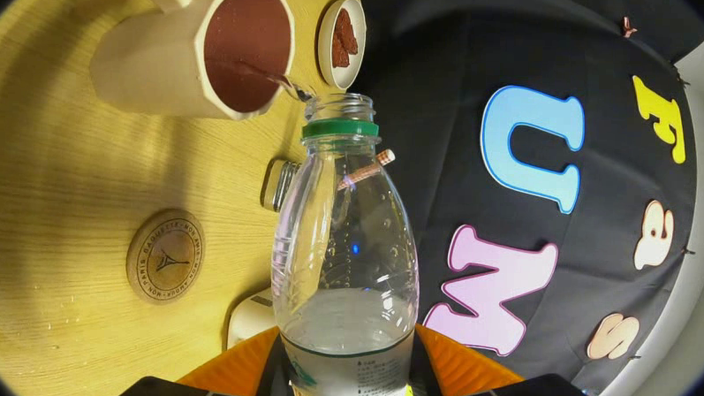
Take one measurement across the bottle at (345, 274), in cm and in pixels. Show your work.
True size ~ 5.6 cm
Edges: (272, 274), (417, 274)
Size in the image = 417 - 272 = 145 px
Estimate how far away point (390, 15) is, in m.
0.657
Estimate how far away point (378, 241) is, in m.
0.101
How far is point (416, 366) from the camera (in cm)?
10.5
